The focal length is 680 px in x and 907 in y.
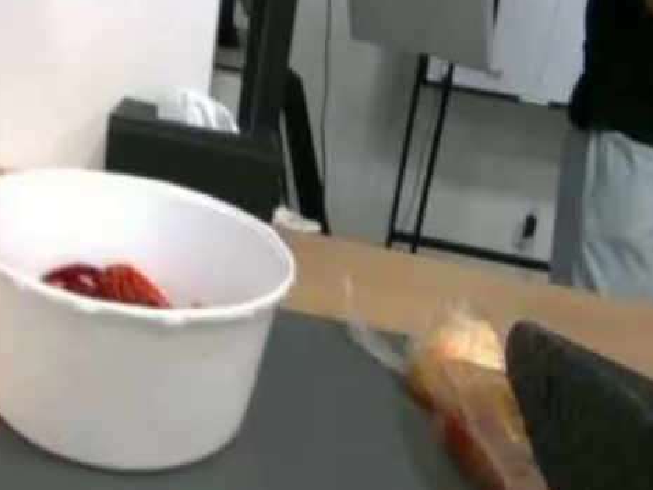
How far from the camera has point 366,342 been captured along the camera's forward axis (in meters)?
0.638

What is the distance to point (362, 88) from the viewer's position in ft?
9.849

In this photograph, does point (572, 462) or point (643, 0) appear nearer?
point (572, 462)

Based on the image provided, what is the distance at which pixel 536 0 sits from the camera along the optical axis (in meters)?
2.902

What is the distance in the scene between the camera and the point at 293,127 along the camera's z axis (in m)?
2.262

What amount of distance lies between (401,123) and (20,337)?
9.022 ft

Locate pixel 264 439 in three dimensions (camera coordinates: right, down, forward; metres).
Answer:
(-0.043, 0.101, 0.470)

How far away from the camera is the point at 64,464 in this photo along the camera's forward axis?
39.0 cm

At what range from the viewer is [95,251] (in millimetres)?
542

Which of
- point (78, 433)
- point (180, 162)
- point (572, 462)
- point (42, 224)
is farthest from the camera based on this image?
point (180, 162)

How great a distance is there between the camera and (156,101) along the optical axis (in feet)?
2.832

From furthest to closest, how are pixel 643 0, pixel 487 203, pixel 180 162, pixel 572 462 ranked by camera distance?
pixel 487 203, pixel 643 0, pixel 180 162, pixel 572 462

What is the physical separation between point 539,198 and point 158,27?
256.1cm

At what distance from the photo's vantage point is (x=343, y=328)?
662mm

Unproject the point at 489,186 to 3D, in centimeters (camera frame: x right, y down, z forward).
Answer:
(67.1, -18.1, 312.3)

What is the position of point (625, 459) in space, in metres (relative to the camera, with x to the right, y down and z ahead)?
(0.041, 0.023, 0.102)

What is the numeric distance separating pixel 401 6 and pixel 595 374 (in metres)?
1.980

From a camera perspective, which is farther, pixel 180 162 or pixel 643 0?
pixel 643 0

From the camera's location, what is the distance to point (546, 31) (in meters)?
2.931

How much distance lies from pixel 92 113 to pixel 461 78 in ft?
7.229

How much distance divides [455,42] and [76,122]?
128.4 centimetres

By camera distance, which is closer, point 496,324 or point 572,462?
point 572,462

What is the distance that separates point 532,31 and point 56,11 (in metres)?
2.407
